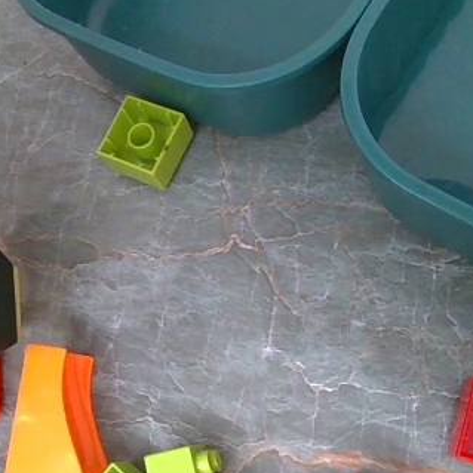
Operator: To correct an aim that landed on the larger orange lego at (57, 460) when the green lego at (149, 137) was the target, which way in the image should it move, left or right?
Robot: right
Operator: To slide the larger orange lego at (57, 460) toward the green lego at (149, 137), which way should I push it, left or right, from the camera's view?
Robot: right
